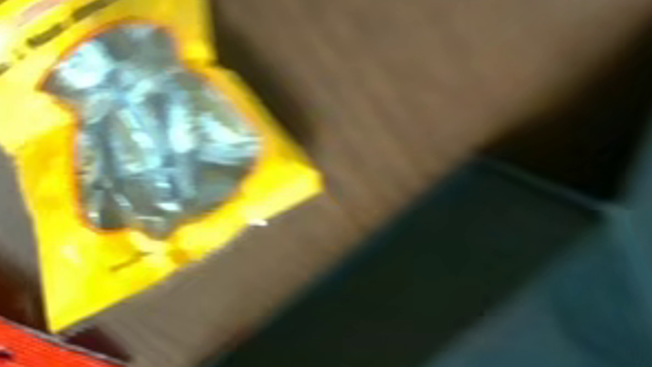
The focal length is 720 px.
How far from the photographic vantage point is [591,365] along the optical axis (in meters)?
0.398

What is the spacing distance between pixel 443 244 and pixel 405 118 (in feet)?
0.183

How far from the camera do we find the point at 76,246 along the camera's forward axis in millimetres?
231

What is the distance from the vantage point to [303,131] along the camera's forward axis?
0.298 meters

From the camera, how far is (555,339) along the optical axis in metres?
0.396

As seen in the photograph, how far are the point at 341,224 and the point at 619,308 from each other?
0.395 feet

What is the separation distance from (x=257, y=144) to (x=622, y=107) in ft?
0.656

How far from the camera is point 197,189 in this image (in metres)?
0.250

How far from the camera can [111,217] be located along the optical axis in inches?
9.33

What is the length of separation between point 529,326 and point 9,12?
11.57 inches

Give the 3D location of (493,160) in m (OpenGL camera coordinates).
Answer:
(0.072, 0.010, -0.331)

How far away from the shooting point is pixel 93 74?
225 mm

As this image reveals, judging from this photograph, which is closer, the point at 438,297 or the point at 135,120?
the point at 135,120

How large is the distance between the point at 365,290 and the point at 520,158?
0.338 feet

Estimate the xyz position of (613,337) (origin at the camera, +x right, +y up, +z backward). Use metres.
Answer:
(0.129, -0.070, -0.353)

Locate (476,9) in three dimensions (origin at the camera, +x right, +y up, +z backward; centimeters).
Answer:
(6.1, 7.3, -31.6)

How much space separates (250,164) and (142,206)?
42mm

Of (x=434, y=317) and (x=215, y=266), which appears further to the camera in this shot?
(x=215, y=266)

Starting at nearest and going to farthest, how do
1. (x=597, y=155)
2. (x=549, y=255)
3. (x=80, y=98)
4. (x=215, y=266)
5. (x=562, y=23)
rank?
(x=80, y=98) → (x=549, y=255) → (x=215, y=266) → (x=562, y=23) → (x=597, y=155)

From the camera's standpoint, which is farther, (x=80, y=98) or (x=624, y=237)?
(x=624, y=237)

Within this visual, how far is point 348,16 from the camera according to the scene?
0.290 meters

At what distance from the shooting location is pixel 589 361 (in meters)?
0.397

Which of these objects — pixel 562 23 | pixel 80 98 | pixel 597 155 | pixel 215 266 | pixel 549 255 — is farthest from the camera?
pixel 597 155
